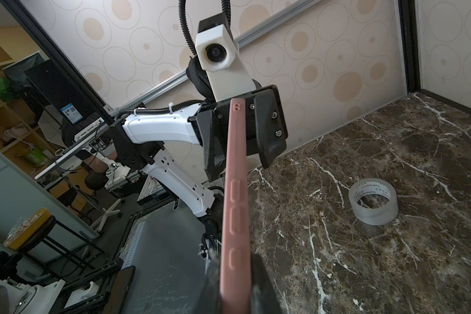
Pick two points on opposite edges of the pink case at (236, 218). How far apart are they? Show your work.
Actual size ≈ 1.0 cm
Edges: (223, 218), (248, 218)
Size in pixels = 248 − 223 = 25 px
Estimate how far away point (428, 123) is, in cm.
64.3
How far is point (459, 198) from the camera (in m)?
0.465
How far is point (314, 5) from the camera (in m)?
0.674
